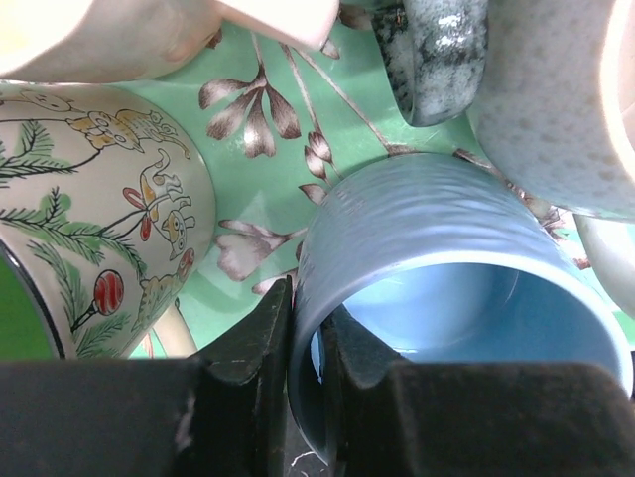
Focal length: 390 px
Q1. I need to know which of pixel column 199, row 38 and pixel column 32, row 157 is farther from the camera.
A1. Of the two, pixel column 199, row 38 and pixel column 32, row 157, the farther is pixel column 199, row 38.

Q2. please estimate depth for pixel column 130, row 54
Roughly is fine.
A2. The image puts pixel column 130, row 54 at a depth of 10 cm.

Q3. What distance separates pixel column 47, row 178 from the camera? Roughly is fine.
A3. The range from the camera to pixel column 47, row 178 is 9 cm.

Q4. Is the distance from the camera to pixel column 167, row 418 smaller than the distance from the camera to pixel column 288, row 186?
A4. Yep.

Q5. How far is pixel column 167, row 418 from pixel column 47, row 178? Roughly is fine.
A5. The vector from pixel column 167, row 418 to pixel column 47, row 178 has a length of 8 cm.

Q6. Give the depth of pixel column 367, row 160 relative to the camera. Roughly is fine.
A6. The camera depth at pixel column 367, row 160 is 17 cm.

